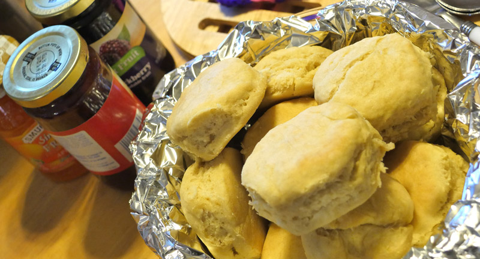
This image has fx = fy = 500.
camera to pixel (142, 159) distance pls approximately 35.2 centimetres
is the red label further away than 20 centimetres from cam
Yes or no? yes
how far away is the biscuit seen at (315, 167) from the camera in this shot approximately 24.2 centimetres
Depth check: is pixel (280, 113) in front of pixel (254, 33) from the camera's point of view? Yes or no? yes
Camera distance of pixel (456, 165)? approximately 28.9 centimetres
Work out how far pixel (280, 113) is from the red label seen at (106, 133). approximately 12.4 centimetres
